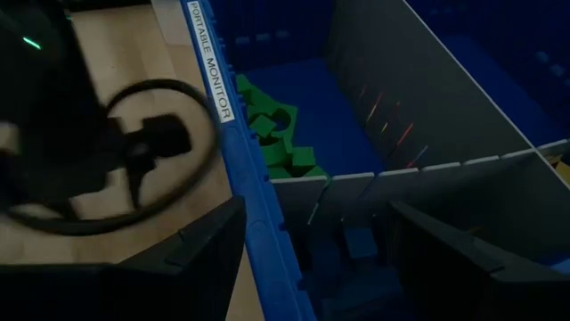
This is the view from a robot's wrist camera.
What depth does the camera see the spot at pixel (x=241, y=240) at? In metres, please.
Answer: I'd estimate 0.10 m.
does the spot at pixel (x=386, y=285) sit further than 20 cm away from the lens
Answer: yes
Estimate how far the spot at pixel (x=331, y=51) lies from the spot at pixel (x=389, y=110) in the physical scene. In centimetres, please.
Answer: Straight line: 17 cm.
